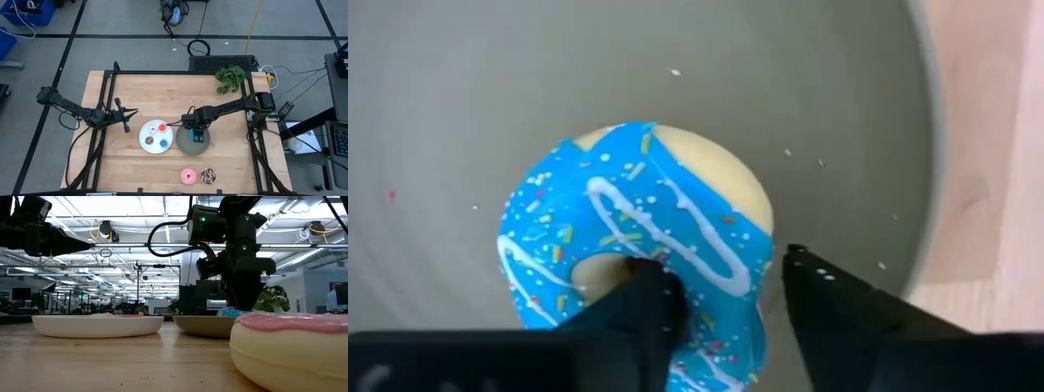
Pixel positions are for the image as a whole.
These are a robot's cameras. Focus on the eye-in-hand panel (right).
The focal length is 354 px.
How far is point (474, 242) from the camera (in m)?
0.119
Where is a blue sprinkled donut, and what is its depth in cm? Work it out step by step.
Location: (638, 235)
Opposite edges: (497, 245), (768, 264)
Apparent size = √((768 − 497)² + (264 − 245)²) = 272 px
Actual size ≈ 6.8 cm
Depth = focal length × actual size ÷ apparent size = 354 × 6.8 ÷ 272 = 8.8 cm
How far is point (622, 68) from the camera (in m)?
0.101
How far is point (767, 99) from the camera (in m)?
0.100
